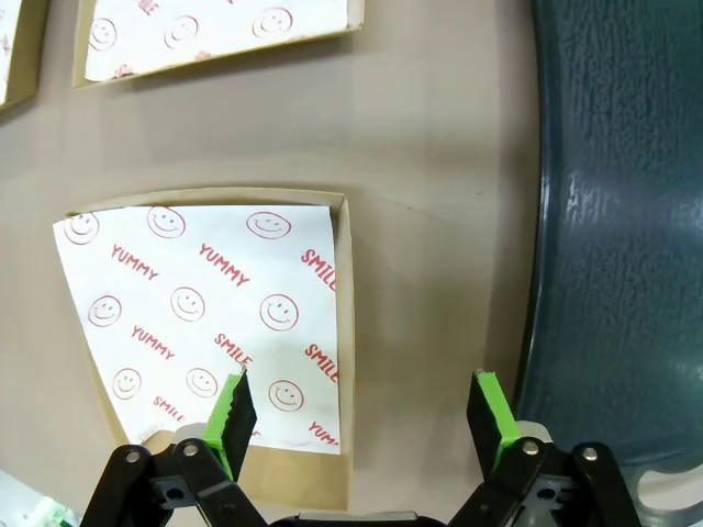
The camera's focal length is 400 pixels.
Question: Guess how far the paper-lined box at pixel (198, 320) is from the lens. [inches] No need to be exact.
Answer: 7 in

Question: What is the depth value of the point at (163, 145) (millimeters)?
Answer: 166 mm

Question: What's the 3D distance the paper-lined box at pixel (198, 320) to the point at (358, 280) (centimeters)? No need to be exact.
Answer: 8 cm

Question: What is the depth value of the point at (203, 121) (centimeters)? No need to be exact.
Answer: 16 cm

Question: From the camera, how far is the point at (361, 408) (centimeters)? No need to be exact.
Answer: 19 cm

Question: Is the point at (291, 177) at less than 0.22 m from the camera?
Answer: yes

